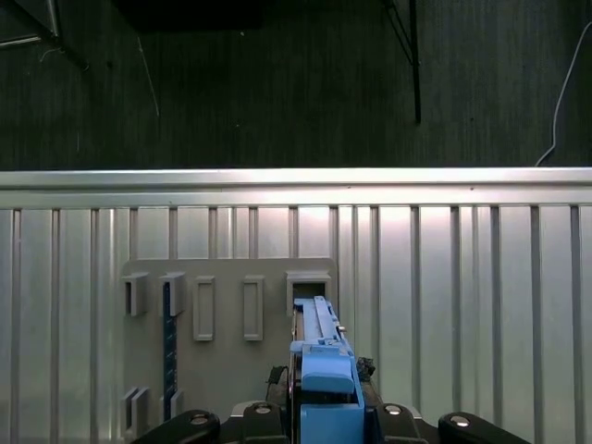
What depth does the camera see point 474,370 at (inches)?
14.0 inches
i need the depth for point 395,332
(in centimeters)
35.6 centimeters
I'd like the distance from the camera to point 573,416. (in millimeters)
353 millimeters
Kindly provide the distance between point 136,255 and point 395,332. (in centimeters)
26.5 centimeters
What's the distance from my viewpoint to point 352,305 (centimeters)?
35.7 centimeters
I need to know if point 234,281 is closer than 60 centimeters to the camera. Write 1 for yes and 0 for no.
1
